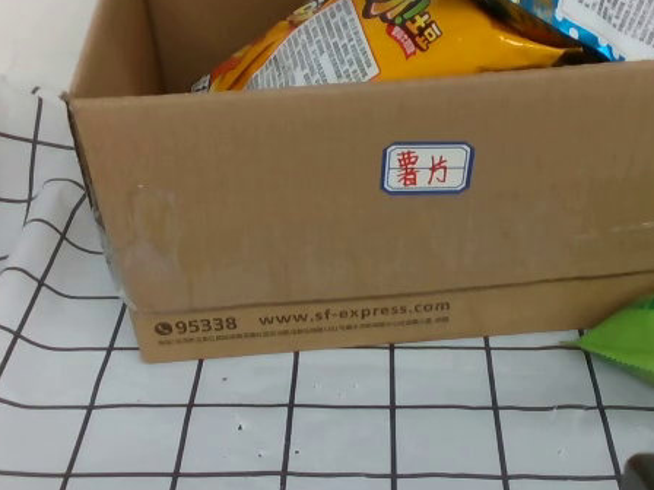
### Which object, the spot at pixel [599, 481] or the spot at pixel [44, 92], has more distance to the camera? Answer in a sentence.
Ranking the spot at pixel [599, 481] and the spot at pixel [44, 92] by depth, the farther comes out as the spot at pixel [44, 92].

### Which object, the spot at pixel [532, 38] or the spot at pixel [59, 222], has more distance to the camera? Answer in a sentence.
Ranking the spot at pixel [532, 38] and the spot at pixel [59, 222] by depth, the farther comes out as the spot at pixel [59, 222].

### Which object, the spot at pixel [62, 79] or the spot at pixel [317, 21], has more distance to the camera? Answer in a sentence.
Ranking the spot at pixel [62, 79] and the spot at pixel [317, 21] by depth, the farther comes out as the spot at pixel [62, 79].

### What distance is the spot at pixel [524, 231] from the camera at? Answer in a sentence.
From where the picture was taken, the spot at pixel [524, 231] is about 39 centimetres away.

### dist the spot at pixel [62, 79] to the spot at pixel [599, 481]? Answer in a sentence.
distance from the spot at pixel [62, 79] to the spot at pixel [599, 481] is roughly 43 centimetres

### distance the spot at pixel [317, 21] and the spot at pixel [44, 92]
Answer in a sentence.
From the spot at pixel [317, 21] to the spot at pixel [44, 92] it is 28 centimetres.

